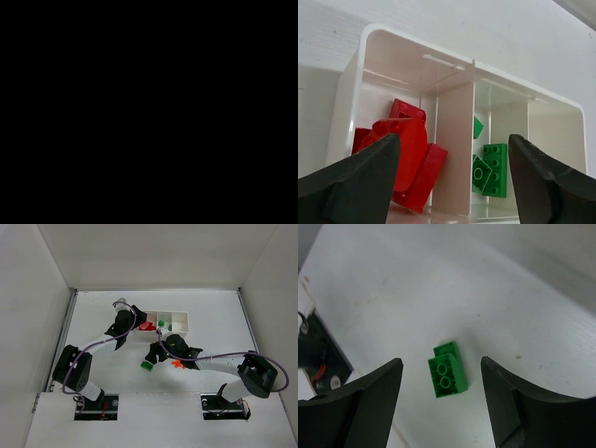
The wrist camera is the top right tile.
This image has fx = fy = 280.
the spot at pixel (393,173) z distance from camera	5.5 in.
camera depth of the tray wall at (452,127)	11.2 in.
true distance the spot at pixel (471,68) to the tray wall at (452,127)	2.7 in.
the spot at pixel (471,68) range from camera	9.6 in.
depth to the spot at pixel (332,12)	10.6 in.
